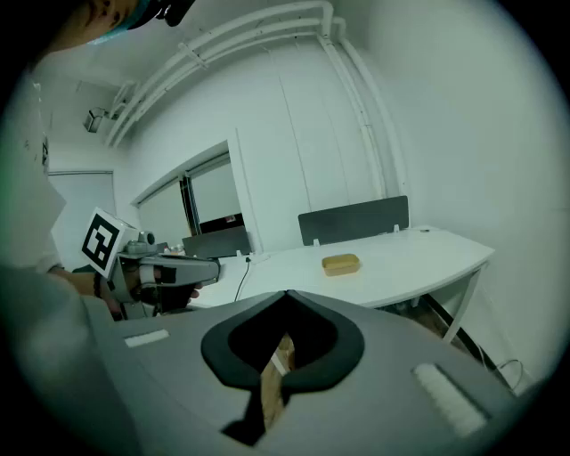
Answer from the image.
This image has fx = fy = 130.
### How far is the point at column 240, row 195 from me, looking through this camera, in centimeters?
108.9 centimeters or so.

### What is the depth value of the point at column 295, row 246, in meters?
Around 1.105 meters.

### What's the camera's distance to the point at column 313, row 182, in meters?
0.991 meters from the camera.

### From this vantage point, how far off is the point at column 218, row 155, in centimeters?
It's 124.8 centimeters away.

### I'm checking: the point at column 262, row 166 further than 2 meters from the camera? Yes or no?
no

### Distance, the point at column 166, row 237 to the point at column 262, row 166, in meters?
Looks like 1.737 meters.

